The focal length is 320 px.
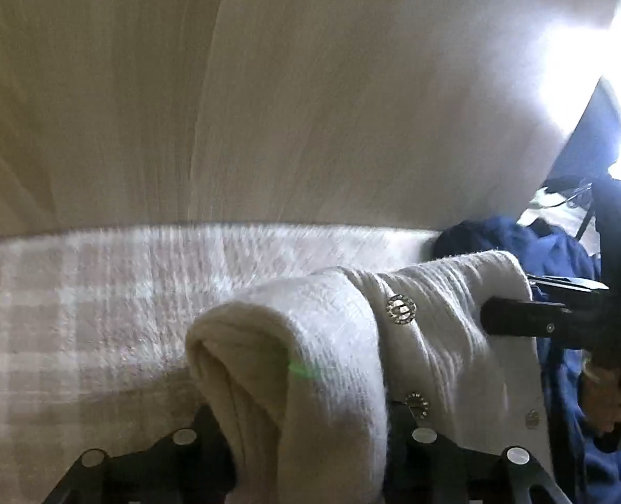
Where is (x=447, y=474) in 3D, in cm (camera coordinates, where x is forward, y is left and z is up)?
(5.6, -3.2, -5.0)

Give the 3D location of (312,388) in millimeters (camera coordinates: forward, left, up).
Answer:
(67, -1, -30)

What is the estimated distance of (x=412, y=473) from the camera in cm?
6.3

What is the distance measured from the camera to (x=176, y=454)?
6.5cm

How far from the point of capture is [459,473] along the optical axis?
5.5 centimetres

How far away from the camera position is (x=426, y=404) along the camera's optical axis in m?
0.102

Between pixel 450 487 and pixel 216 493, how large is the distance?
0.183 feet

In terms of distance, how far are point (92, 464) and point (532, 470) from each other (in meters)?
0.113

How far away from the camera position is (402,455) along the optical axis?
69mm

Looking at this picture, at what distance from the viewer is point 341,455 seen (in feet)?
0.215

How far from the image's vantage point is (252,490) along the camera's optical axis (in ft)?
0.232

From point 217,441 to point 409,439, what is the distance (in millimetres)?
53

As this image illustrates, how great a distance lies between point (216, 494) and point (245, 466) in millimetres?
14

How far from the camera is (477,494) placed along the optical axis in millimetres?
57

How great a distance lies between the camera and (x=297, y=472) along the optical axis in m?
0.066

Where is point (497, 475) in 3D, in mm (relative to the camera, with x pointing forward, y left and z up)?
(57, -49, -56)
